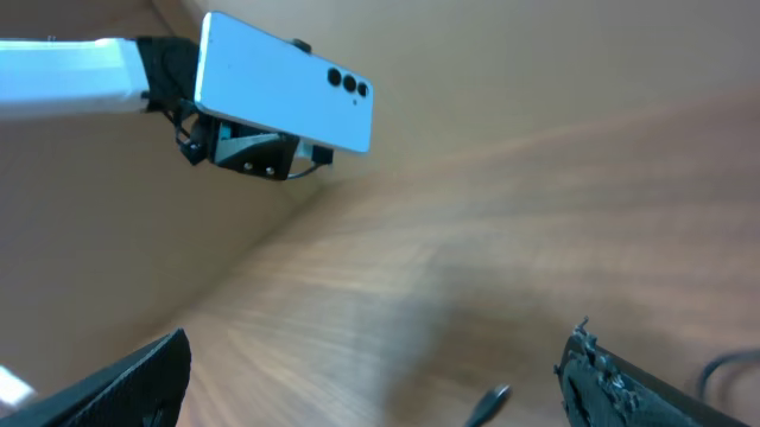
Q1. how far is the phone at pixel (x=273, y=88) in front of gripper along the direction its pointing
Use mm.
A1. 220 millimetres

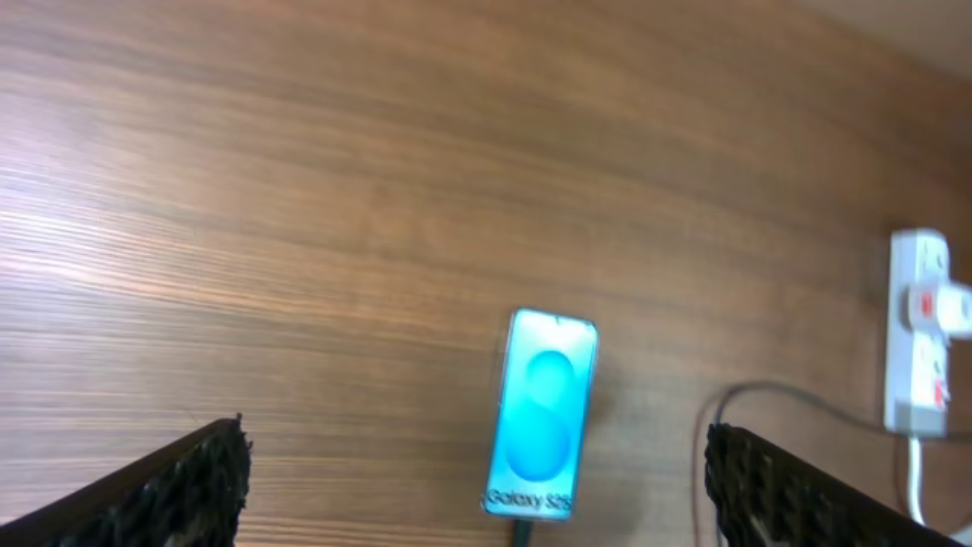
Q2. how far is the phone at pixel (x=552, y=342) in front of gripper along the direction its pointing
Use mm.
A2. 235 millimetres

